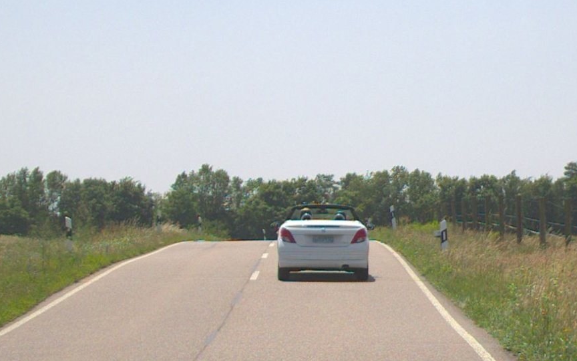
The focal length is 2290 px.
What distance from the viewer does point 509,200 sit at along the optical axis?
61991 mm

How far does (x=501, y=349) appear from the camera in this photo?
2311cm

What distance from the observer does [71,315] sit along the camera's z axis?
3152 centimetres

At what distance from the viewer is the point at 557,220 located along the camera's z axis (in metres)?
46.5

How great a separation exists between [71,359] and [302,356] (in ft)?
8.33

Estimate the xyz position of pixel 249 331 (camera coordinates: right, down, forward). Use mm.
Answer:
(-466, 1769, 27060)

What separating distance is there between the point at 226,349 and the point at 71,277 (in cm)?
1574

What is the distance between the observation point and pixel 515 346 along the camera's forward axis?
23527 millimetres

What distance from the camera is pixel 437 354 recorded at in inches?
891

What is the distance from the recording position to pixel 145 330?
2805 cm

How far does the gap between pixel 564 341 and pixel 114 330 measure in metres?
8.10

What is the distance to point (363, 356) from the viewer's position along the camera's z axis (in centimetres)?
2220

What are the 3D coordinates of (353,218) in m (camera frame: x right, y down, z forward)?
(1.17, 0.69, 41.13)

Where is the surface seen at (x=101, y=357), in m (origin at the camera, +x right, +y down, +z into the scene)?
(-1.88, 1.77, 23.04)

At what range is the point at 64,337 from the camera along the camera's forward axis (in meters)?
27.1
